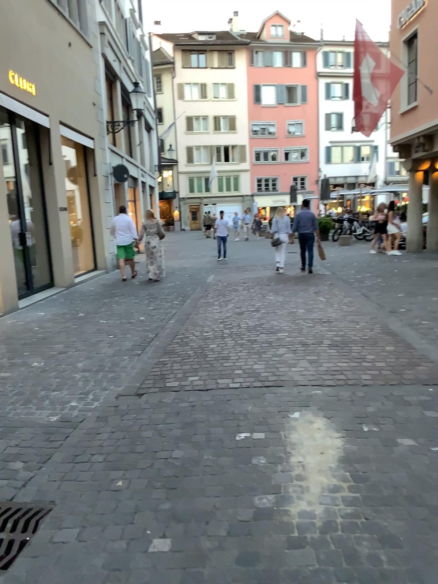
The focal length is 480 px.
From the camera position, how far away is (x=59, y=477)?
268 centimetres

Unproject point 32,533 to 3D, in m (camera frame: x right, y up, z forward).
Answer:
(-0.85, -1.13, 2.21)

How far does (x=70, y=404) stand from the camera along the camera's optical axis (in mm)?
3705

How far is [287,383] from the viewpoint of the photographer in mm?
3898

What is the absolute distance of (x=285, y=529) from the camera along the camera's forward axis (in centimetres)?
207

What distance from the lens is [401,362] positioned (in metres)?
4.23

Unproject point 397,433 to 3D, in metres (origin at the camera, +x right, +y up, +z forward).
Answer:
(1.08, -0.89, 2.91)

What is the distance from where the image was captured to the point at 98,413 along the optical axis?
352 centimetres

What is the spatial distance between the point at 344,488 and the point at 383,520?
0.89 feet

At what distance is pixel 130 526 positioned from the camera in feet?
7.18

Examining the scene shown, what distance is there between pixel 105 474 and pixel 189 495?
552 mm

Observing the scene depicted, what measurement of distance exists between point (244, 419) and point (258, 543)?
4.09ft

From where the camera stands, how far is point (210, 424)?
3203 millimetres

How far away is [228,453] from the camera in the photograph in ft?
9.09

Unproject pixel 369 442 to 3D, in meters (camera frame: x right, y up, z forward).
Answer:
(0.88, -0.91, 2.81)

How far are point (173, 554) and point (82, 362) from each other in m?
2.99
